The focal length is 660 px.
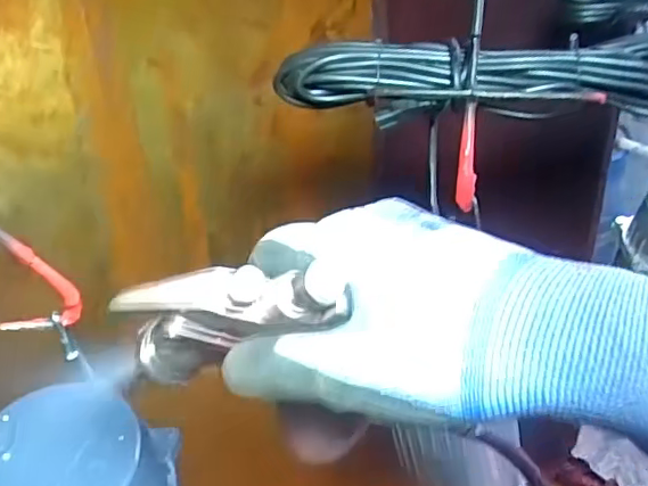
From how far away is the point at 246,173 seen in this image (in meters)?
1.371

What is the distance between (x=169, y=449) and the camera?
541 mm

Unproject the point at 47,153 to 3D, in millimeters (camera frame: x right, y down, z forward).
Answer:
(-473, -154, 1139)

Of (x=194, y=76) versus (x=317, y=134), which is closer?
(x=194, y=76)

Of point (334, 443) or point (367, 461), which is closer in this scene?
point (334, 443)

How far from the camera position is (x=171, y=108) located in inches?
48.62

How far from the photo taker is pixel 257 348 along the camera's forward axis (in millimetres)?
251

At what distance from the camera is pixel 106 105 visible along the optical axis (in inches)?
45.18

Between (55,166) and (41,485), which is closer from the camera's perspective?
(41,485)

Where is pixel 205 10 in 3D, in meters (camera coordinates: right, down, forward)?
(-0.211, -0.415, 1.184)

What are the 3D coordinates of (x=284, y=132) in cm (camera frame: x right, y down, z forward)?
(-8.3, -23.0, 137.3)

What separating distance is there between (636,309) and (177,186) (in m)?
1.156

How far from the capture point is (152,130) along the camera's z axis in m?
1.219

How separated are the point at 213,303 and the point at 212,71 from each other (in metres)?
1.079

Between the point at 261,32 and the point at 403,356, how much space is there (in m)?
1.140

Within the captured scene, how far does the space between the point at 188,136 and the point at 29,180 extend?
29.5 cm

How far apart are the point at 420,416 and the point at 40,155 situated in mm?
1072

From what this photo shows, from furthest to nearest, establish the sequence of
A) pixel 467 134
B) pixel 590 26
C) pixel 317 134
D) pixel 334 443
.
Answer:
pixel 317 134 → pixel 590 26 → pixel 467 134 → pixel 334 443

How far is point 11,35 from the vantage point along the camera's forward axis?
102.3 cm

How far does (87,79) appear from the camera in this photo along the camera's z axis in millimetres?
1108

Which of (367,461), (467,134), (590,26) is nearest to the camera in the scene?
(467,134)

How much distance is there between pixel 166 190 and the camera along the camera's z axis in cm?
128.5

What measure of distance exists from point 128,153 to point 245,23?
32.6cm
